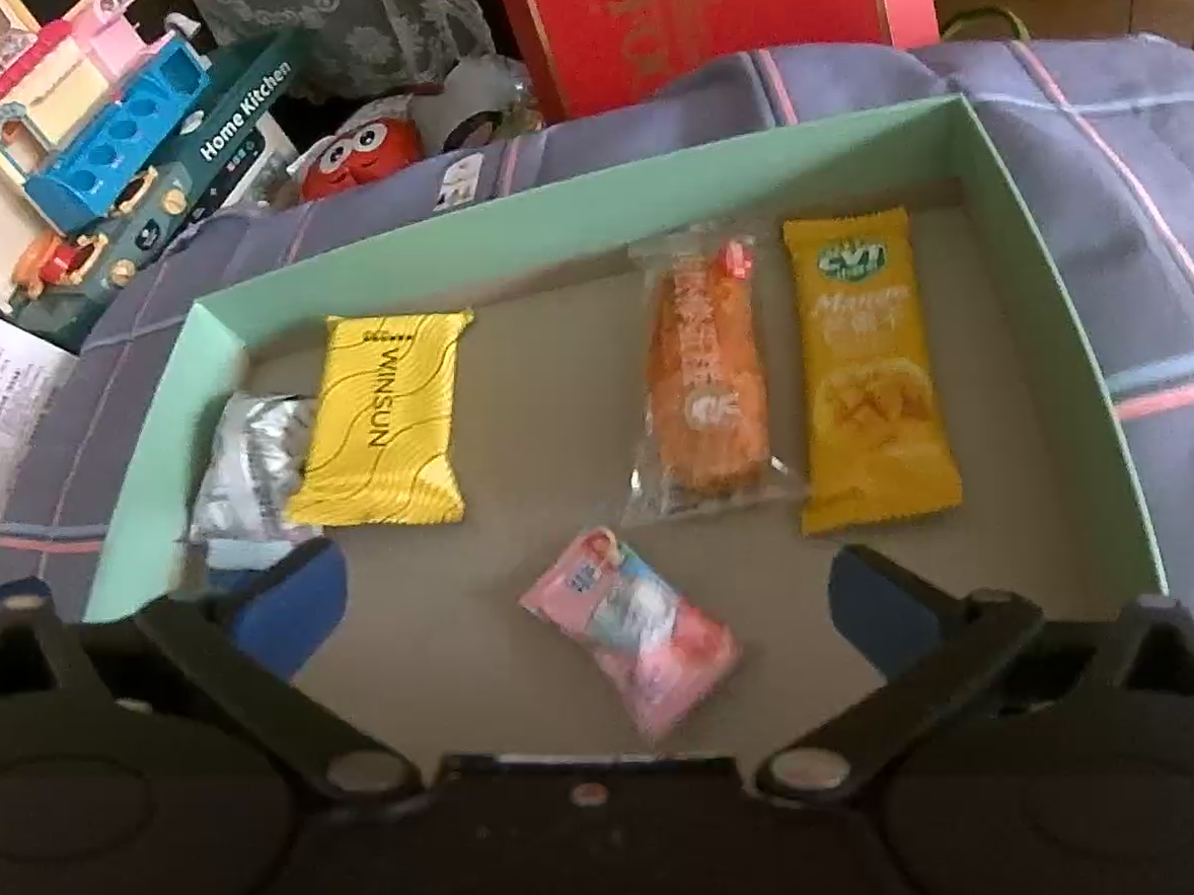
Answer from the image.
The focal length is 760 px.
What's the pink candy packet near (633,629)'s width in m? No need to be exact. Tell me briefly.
Around 0.03m, I'd say.
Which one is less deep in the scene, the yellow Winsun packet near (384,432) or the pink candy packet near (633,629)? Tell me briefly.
Looks like the pink candy packet.
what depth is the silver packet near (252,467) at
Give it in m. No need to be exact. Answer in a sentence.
The camera is 0.30m from the silver packet near (252,467).
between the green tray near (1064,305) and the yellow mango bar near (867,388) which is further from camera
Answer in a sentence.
The yellow mango bar is further.
